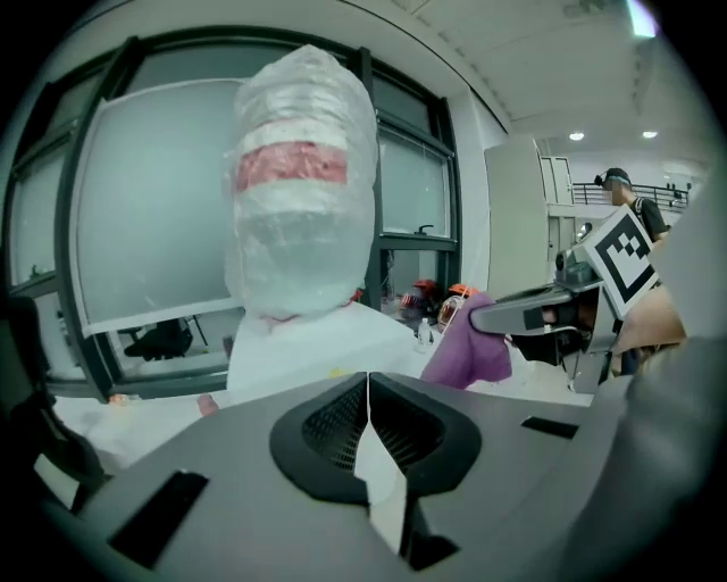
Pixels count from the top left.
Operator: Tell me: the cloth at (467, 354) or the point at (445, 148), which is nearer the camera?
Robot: the cloth at (467, 354)
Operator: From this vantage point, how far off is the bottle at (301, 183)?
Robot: 18.6 cm
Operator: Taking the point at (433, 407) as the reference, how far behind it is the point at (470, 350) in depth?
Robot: 11.2 cm
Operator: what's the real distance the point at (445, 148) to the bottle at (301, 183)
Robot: 157.3 cm
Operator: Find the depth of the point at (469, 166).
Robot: 111.3 cm
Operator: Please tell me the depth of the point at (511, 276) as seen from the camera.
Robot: 101.8 cm
